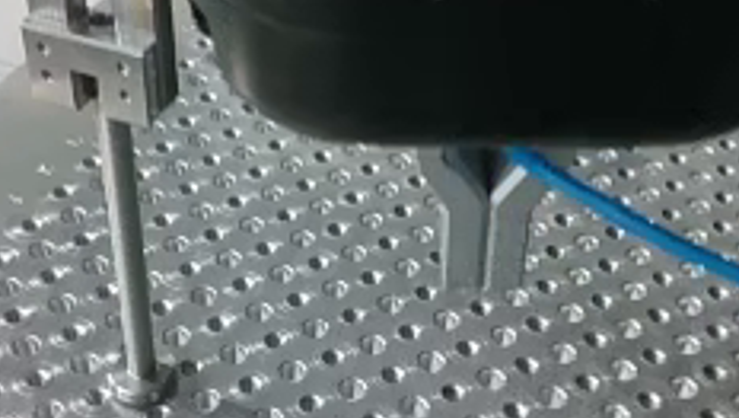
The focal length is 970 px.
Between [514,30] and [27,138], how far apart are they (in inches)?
13.46

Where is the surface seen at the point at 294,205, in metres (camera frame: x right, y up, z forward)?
(-0.029, 0.001, 0.371)

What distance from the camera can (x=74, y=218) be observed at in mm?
359

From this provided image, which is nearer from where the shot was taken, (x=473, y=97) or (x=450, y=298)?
(x=473, y=97)

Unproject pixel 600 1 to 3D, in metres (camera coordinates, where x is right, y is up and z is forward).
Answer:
(0.019, 0.017, 0.080)

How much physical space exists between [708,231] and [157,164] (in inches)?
8.58

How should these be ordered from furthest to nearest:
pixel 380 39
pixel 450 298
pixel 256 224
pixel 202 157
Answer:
pixel 202 157, pixel 256 224, pixel 450 298, pixel 380 39

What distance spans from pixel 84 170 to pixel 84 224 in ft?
0.11

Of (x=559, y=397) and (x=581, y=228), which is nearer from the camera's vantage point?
(x=559, y=397)

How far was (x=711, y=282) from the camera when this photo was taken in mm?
353

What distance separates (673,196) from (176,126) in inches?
8.13

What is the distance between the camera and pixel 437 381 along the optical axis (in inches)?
12.13

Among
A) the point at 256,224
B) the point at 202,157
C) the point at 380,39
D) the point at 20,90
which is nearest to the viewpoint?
the point at 380,39

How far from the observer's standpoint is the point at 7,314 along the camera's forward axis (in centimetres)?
31.9

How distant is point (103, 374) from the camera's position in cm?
30.2

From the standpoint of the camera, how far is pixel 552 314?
335mm

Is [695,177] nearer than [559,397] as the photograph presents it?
No

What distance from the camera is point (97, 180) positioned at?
375 millimetres

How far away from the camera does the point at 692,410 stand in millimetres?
307

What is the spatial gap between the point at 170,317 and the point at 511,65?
0.26 m

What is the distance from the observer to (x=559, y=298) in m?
0.34

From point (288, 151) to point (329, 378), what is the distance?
120 millimetres

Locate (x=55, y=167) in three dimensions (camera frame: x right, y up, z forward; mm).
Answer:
(-120, 16, 377)
